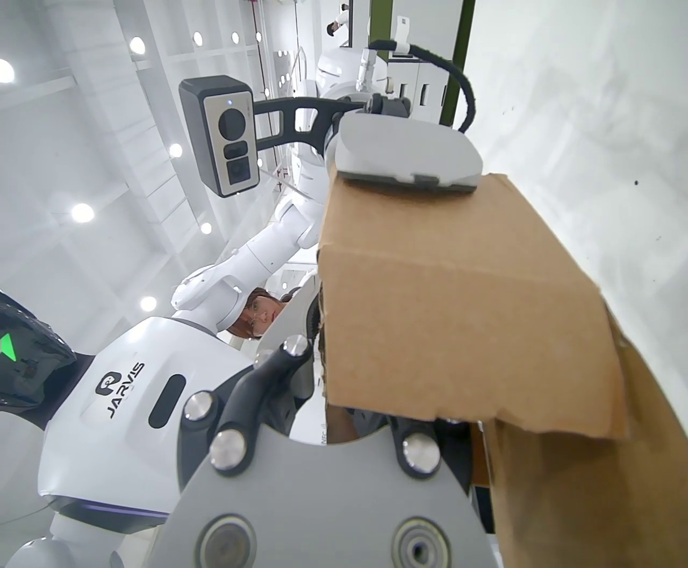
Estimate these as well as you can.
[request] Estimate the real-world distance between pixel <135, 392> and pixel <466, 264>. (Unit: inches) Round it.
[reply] I get 16 in.
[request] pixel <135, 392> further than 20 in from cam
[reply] No.
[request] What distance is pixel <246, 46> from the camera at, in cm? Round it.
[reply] I'd say 528 cm.
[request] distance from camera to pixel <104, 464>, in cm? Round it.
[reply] The camera is 27 cm from pixel <104, 464>.
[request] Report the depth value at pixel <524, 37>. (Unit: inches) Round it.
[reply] About 10 in from the camera.
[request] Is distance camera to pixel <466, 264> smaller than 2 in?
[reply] No.
